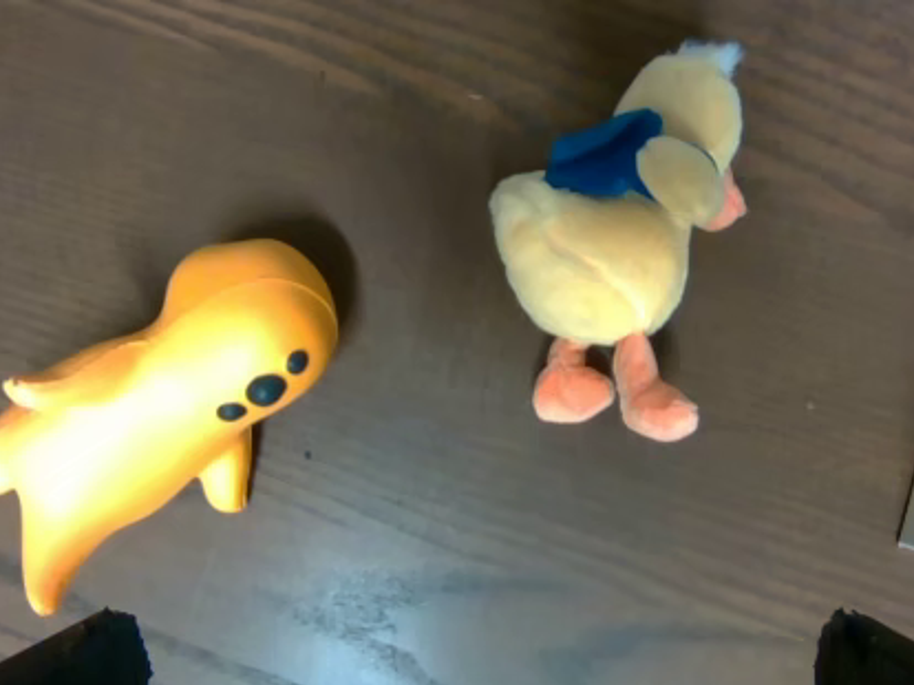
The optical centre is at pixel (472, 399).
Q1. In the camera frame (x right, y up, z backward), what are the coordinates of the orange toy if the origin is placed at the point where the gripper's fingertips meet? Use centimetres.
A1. [-11.5, 2.5, -14.3]

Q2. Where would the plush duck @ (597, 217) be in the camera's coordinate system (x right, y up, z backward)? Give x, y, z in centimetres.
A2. [4.2, 6.1, -24.2]

